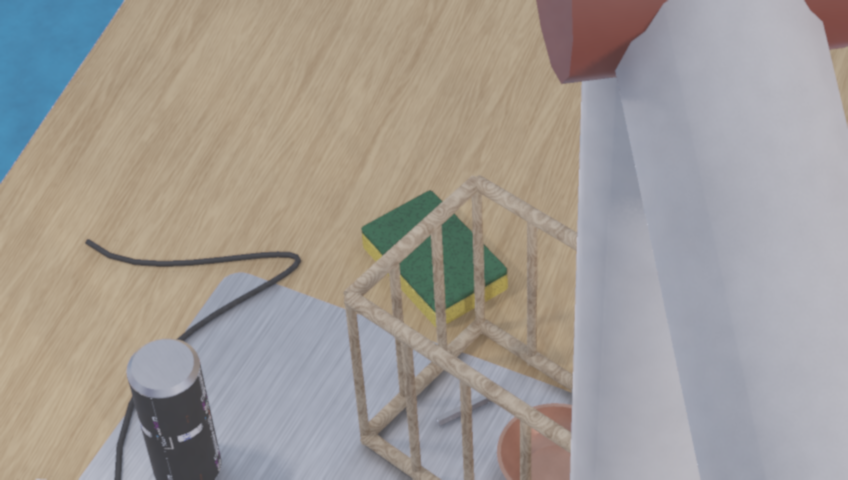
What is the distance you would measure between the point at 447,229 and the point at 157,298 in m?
0.248

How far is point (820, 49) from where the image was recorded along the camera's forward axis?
657 mm

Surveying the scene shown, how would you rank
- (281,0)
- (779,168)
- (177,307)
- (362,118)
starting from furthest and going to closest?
1. (281,0)
2. (362,118)
3. (177,307)
4. (779,168)

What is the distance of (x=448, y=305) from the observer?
149.9 cm

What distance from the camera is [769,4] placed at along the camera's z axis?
645mm

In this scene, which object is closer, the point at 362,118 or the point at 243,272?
the point at 243,272

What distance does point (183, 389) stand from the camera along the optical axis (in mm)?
1323

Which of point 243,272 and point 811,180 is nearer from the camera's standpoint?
point 811,180

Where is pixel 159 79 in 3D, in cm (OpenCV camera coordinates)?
(-24.5, -14.9, 171.9)

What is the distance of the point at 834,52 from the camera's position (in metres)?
1.706

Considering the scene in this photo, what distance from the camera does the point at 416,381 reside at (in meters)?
1.464

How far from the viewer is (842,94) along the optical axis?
1670 mm

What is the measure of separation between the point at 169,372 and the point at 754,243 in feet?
2.520

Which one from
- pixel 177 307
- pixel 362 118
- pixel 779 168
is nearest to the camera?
pixel 779 168

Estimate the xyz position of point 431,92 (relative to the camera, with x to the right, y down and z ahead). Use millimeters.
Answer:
(7, -134, 1693)

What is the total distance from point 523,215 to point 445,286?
0.177 m

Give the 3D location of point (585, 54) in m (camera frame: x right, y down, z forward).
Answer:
(0.058, -0.066, 0.663)

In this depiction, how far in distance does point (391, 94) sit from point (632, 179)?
96.2 cm

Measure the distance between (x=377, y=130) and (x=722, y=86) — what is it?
1.038m

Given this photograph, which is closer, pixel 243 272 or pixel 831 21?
pixel 831 21

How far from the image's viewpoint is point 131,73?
5.661ft

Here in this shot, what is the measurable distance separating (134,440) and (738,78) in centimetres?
90.9

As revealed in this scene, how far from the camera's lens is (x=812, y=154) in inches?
25.00
